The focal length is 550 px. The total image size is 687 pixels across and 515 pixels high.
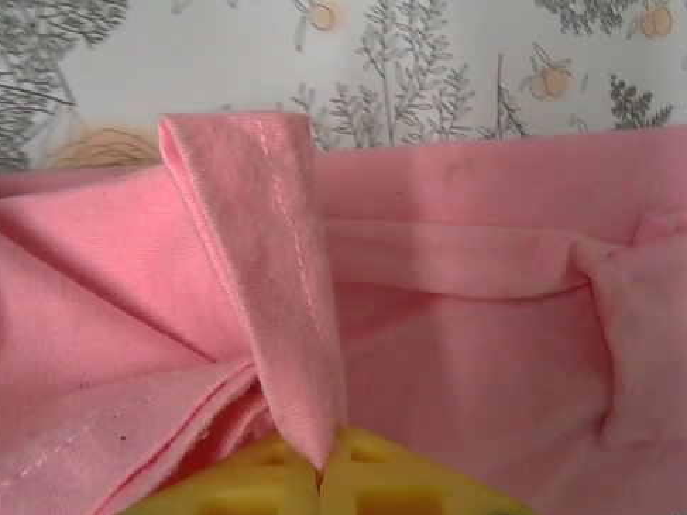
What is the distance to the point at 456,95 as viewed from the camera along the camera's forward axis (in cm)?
19.9

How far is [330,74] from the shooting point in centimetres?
18.2

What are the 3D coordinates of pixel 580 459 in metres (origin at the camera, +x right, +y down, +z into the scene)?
(0.091, 0.077, 0.216)

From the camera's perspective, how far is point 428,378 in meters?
0.187

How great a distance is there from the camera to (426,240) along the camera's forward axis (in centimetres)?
18.5

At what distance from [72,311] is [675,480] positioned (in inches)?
9.73

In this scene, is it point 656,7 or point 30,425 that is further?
point 656,7

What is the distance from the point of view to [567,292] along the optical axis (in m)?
0.202

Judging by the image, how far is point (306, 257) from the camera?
0.087m

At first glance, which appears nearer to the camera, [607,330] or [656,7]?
[607,330]

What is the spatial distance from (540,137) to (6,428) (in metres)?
0.190

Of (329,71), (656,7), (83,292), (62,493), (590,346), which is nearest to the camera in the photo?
(62,493)

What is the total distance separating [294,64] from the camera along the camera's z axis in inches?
7.00

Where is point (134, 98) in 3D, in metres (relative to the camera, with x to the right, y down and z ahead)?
(-0.063, -0.048, 0.161)

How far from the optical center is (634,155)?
222mm

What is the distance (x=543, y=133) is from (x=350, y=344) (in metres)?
0.111

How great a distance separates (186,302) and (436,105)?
119mm

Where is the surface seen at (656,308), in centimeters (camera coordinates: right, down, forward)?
(11.5, 1.9, 20.9)

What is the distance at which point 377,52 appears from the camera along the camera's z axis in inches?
7.38

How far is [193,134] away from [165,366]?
0.059 meters

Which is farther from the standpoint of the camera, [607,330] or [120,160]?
[607,330]

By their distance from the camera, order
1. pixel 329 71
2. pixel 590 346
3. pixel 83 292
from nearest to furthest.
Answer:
pixel 83 292
pixel 329 71
pixel 590 346

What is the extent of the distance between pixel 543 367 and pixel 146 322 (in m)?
0.143
